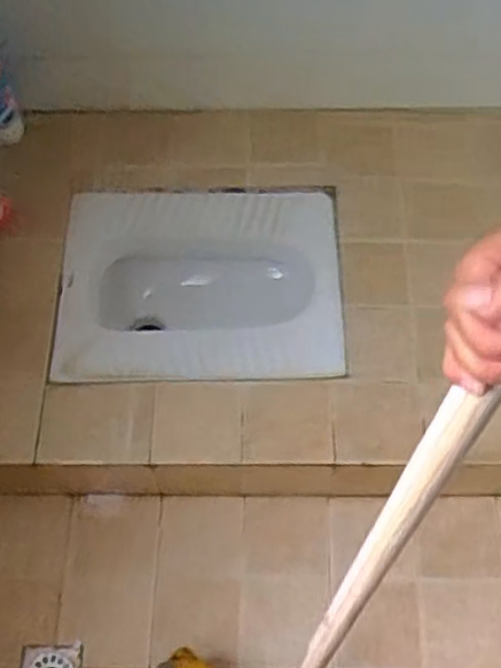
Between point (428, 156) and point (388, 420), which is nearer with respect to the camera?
point (388, 420)

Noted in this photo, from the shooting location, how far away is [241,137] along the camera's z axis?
1480 mm

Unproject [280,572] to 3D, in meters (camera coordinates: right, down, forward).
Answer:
(0.050, 0.396, 1.130)

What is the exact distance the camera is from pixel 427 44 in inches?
52.01

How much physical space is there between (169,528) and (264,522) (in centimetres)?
17.3

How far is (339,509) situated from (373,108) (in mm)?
812

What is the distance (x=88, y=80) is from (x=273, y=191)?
443mm

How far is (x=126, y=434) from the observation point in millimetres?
1150

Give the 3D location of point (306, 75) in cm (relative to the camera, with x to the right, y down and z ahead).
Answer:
(10.7, -47.9, 141.7)

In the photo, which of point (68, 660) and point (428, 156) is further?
point (428, 156)

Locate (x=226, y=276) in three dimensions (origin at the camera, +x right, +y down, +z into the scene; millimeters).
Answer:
(-47, -109, 1434)

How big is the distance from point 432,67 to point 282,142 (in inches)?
12.17

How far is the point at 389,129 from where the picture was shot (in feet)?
4.932

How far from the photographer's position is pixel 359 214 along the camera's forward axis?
137.9cm

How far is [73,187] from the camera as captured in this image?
1398mm

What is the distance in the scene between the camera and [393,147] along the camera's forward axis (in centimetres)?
147.9

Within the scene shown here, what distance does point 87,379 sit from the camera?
1.215m

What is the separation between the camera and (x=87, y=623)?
3.739 ft

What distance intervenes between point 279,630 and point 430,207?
32.49 inches

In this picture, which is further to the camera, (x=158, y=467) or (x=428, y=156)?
(x=428, y=156)

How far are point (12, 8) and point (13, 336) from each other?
23.30 inches
